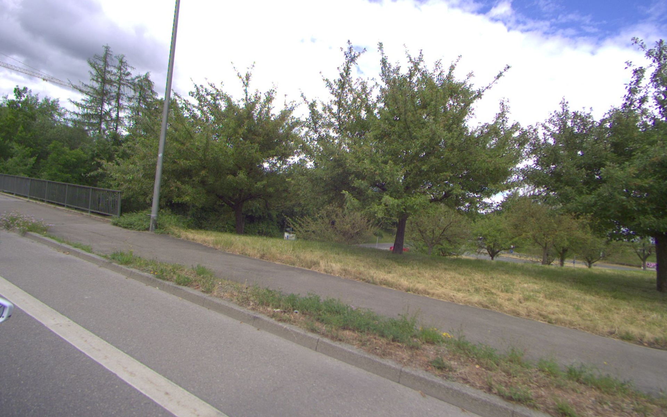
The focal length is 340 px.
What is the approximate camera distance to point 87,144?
34956 millimetres

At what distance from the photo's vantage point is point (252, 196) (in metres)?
15.3

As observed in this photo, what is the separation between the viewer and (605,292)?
8795 mm

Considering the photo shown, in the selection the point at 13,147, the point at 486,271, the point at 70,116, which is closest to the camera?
the point at 486,271

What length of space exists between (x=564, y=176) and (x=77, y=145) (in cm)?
4261

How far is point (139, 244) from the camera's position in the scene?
8.73 metres

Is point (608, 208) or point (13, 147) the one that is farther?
point (13, 147)

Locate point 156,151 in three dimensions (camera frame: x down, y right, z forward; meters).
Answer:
(-2.21, -6.14, 11.81)

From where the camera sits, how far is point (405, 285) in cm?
748

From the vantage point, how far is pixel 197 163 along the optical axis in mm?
12504

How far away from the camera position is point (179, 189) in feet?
44.5

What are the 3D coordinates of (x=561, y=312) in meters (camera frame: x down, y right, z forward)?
(1.81, 4.52, 6.83)

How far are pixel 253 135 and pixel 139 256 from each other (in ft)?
25.8

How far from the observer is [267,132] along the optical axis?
13.3 meters

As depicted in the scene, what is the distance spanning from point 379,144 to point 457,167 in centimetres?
235

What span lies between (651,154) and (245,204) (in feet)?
54.1

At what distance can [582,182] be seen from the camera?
9795 millimetres

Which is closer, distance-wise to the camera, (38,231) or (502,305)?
(502,305)

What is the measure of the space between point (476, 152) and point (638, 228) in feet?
13.4

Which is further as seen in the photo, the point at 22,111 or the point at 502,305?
the point at 22,111

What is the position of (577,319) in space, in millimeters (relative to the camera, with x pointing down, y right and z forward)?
(1806, 4469, 6323)

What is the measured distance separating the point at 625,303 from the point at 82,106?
43.4 meters

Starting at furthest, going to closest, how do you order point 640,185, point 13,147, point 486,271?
point 13,147 > point 486,271 > point 640,185
